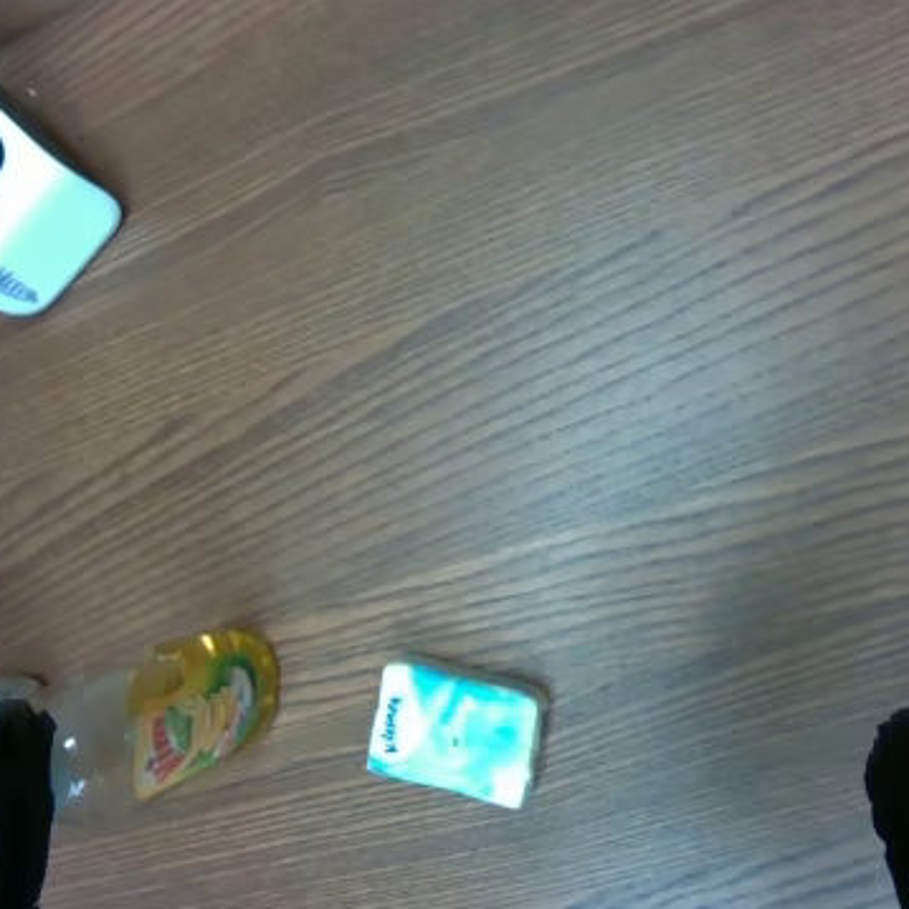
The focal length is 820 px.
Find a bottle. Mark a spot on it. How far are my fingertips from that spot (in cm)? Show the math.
Where the fingertips would meet: at (479, 751), depth ≈ 9.5 cm
Bottle: at (153, 720), depth ≈ 32.4 cm
Ahead = object depth - fingertip depth = 32.4 - 9.5 = 22.9 cm
Right of the fingertips ≈ -13.0 cm
Down from the fingertips ≈ 7.3 cm
Straight-line distance = √(ahead² + right² + down²) = √(22.9² + (-13.0)² + 7.3²) = 27.3 cm
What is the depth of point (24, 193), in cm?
40.4
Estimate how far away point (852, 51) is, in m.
0.367
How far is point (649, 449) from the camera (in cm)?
38.0
